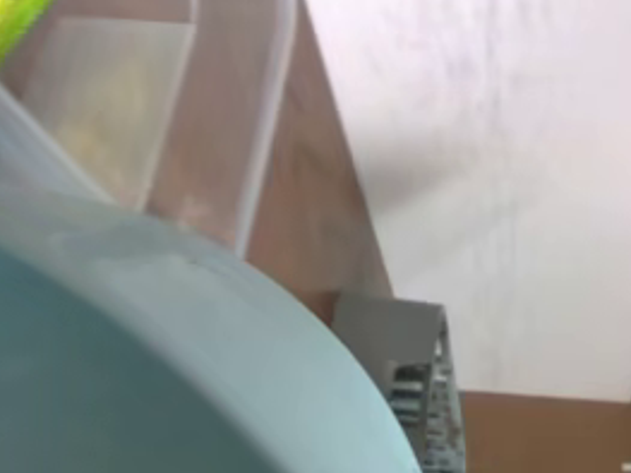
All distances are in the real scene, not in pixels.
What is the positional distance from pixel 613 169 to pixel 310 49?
301mm

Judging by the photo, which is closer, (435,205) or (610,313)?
(435,205)

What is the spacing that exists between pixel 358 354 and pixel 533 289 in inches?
12.43

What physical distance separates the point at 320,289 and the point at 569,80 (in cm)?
27.2

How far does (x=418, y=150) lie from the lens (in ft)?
2.400

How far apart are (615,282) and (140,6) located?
0.731 metres

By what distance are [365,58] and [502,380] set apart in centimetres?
69.9

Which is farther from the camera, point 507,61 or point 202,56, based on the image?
point 507,61

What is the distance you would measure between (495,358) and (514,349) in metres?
0.044

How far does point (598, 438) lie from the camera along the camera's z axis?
47.16 inches

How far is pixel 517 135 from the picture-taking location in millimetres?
689

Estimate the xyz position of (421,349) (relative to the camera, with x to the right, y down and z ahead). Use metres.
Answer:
(0.096, 0.101, 0.691)

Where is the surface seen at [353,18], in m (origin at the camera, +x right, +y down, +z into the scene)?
(0.032, -0.163, 0.607)

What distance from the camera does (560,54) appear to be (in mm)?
596

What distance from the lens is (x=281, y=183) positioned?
1.892 feet

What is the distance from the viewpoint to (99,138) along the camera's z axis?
0.274m

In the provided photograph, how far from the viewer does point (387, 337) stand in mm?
705

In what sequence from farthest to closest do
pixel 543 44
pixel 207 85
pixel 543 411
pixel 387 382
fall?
pixel 543 411
pixel 387 382
pixel 543 44
pixel 207 85

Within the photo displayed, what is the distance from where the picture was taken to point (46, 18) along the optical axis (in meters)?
0.288

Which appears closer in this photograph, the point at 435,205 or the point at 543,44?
the point at 543,44

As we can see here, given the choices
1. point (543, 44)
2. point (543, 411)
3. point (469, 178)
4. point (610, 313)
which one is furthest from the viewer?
point (543, 411)

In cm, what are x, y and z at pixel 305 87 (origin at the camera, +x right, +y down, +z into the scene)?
(-0.4, -11.2, 61.3)

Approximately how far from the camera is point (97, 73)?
0.284m
